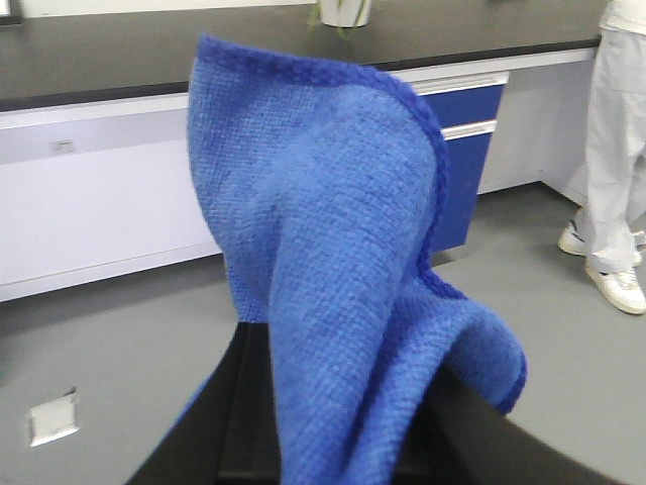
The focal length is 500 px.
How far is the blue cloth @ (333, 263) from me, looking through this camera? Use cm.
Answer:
8.9
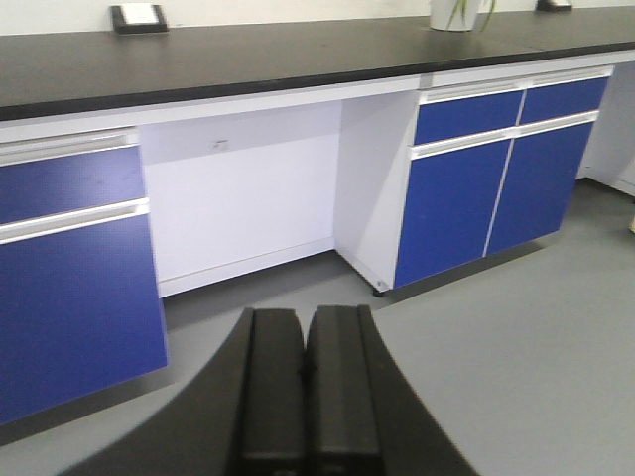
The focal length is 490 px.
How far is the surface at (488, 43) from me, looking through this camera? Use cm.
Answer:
137.3
